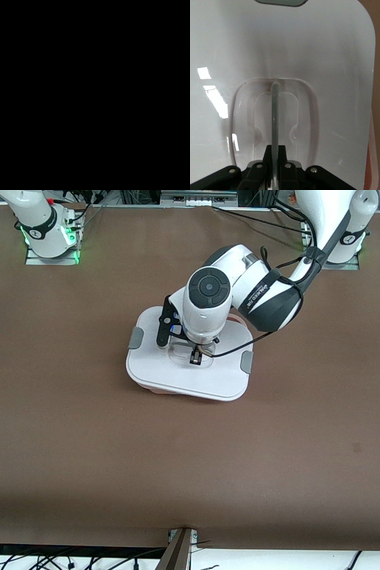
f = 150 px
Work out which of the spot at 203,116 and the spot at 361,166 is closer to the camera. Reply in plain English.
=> The spot at 203,116 is in front.
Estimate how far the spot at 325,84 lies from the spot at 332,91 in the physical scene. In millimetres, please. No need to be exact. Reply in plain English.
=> It's about 13 millimeters.
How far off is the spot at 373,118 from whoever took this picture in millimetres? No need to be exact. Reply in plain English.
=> That's 375 millimeters.
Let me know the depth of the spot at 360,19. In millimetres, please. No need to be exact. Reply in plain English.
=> Estimated at 190 millimeters.
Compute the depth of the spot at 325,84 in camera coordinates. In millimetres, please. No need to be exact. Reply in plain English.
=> Close to 194 millimeters.
